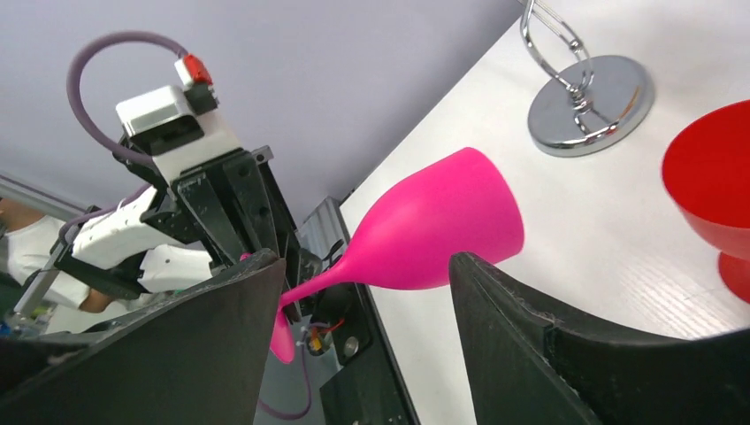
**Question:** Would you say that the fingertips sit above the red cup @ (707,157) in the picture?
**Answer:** no

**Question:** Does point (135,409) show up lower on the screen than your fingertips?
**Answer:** yes

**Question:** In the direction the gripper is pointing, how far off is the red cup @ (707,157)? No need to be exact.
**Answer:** 4 inches

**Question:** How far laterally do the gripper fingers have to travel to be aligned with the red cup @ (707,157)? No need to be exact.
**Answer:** 8 inches to the right

